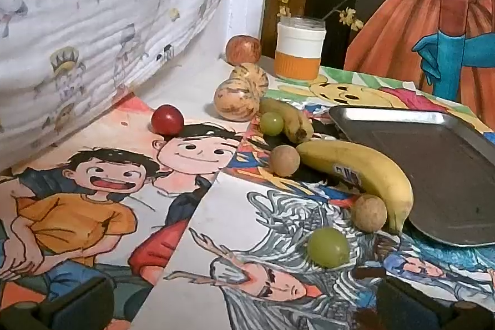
<question>Along the image's horizontal, which way should someone push the red fruit at (x=168, y=123) to move it toward the yellow banana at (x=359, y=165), right or left?</question>
<answer>right</answer>
<question>Turn this picture through a half turn: is the red fruit at (x=168, y=123) then on the left or right of it?</question>
<answer>right</answer>
